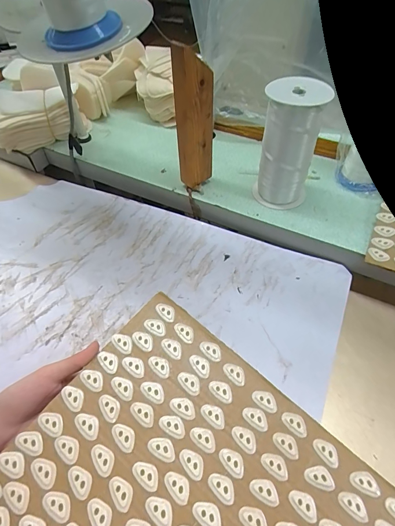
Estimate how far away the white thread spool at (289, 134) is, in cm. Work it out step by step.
Edges: (305, 76), (266, 206)
Physical size ≈ 18.8 cm
Apparent size = √((305 − 266)² + (206 − 76)²) = 136 px
Focal length ≈ 330 px
Depth = focal length × physical size ÷ apparent size = 330 × 18.8 ÷ 136 = 45.6 cm
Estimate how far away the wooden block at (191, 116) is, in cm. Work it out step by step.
Edges: (182, 44), (194, 190)
Physical size ≈ 20.3 cm
Apparent size = √((194 − 182)² + (190 − 44)²) = 146 px
Depth = focal length × physical size ÷ apparent size = 330 × 20.3 ÷ 146 = 45.9 cm
